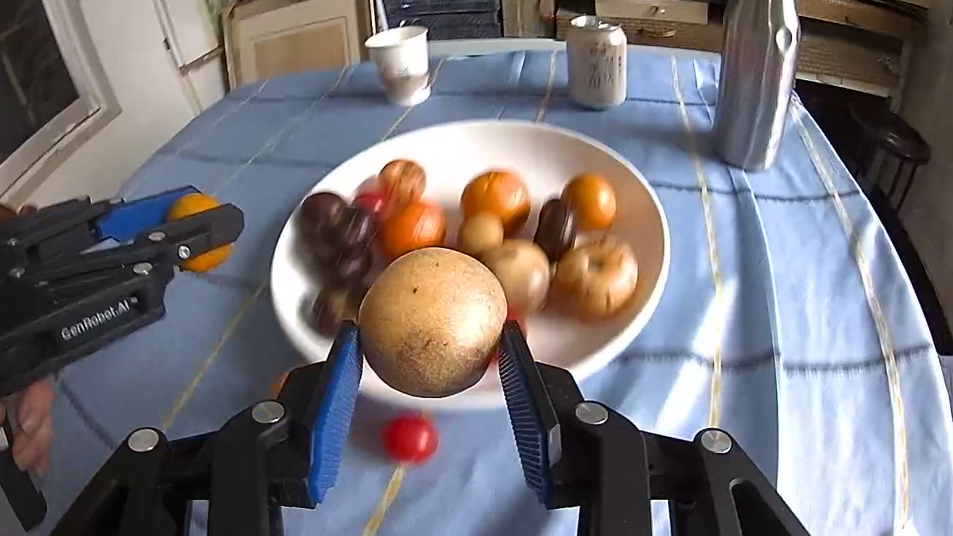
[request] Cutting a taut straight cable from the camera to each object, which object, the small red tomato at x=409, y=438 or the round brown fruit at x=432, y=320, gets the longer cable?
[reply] the small red tomato
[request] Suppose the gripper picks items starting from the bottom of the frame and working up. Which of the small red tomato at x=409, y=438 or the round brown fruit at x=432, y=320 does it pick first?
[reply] the small red tomato
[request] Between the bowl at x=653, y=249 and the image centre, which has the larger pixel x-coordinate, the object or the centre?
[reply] the object
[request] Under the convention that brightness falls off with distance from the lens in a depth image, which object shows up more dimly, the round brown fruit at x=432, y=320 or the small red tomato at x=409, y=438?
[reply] the small red tomato
